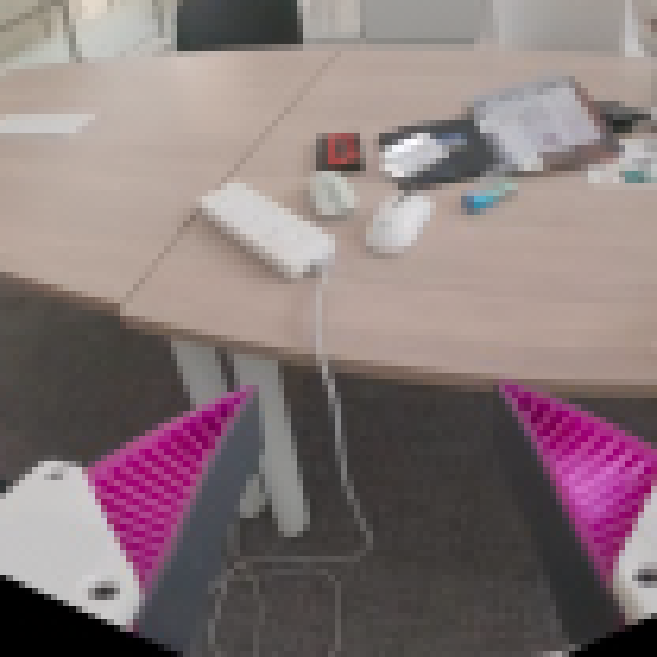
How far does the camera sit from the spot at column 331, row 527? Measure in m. Approximately 1.255 m.
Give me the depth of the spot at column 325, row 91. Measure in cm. Approximately 114.0 cm.
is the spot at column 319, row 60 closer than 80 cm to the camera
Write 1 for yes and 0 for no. 0
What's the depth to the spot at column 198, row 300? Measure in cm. Approximately 69.3 cm.
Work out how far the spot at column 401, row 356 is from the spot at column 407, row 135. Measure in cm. Approximately 48.8 cm.
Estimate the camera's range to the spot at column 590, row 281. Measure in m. Approximately 0.613 m.
